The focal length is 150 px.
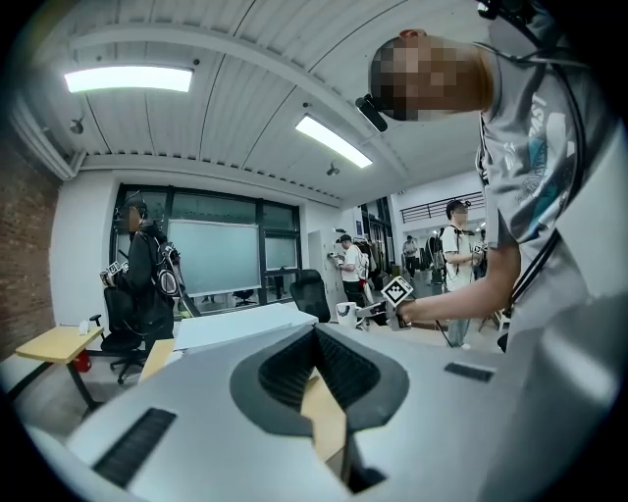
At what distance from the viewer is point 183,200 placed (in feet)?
6.535

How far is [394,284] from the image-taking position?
0.406 m

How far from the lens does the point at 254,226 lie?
9.226 feet

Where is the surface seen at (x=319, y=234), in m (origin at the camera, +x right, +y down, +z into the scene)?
(0.074, -0.365, 2.891)

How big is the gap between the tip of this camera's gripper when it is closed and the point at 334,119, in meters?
2.137

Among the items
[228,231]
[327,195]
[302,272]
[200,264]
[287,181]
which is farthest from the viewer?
[327,195]

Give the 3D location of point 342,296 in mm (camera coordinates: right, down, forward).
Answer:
(601, 954, 3170)

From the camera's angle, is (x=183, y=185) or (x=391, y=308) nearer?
(x=391, y=308)

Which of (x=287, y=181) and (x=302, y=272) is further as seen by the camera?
(x=287, y=181)

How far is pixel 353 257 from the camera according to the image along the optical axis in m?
2.363

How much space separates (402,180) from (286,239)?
281.3 cm

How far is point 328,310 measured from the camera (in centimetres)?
178.7

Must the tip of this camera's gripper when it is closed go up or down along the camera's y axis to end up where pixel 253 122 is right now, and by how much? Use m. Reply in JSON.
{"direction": "up", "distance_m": 1.614}

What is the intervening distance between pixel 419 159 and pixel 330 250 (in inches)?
96.12

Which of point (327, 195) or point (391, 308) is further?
point (327, 195)

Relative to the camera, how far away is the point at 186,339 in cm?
30.5

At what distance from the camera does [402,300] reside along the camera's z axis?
390mm

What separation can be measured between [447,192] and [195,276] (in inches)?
283.33

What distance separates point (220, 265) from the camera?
2.337m

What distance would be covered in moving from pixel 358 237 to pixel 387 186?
1886 mm

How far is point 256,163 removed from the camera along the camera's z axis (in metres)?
2.146

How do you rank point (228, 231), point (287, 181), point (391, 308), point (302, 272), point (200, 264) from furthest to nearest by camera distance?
point (287, 181)
point (228, 231)
point (200, 264)
point (302, 272)
point (391, 308)

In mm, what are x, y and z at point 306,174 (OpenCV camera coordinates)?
(-172, -1525, 2644)

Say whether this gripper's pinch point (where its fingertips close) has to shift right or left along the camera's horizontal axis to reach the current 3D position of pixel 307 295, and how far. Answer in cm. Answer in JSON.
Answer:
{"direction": "left", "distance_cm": 9.9}

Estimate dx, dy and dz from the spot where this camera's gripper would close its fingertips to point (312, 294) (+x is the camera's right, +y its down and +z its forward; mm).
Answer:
(-44, 429, 1583)

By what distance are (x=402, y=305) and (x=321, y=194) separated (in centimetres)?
348.7

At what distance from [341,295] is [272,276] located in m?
1.541
